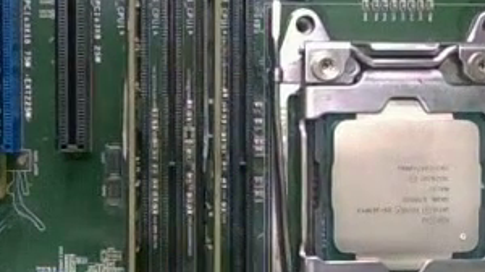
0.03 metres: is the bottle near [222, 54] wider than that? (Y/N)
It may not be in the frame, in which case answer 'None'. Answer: None
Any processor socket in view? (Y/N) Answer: Y
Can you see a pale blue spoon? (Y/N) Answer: N
